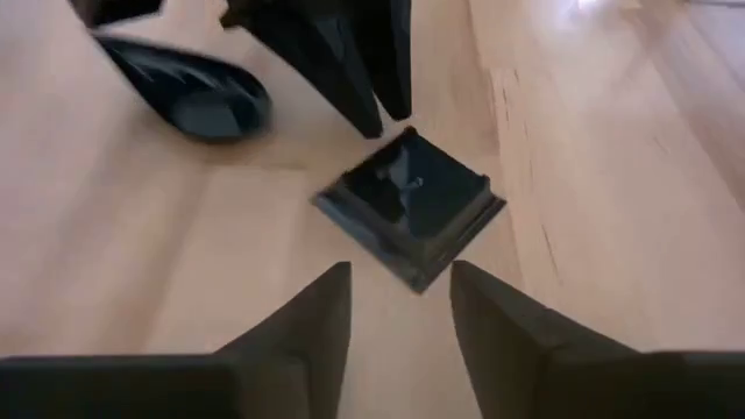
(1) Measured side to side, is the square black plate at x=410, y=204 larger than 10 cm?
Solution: no
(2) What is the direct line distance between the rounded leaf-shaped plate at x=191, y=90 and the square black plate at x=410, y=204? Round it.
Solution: Close to 11 cm.
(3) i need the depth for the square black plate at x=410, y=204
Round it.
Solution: Depth: 16 cm.
